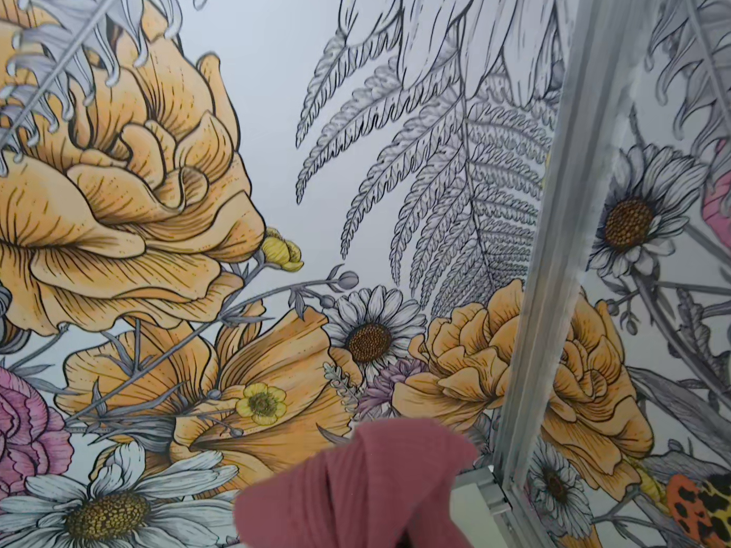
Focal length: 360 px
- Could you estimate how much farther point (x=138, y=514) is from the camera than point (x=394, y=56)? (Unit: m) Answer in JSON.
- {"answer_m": 0.157}
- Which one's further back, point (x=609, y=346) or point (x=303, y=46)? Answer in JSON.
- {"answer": "point (x=609, y=346)"}
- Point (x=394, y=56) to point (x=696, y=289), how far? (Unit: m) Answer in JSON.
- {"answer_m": 0.284}
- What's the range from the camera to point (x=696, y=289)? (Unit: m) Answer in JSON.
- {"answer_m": 0.272}
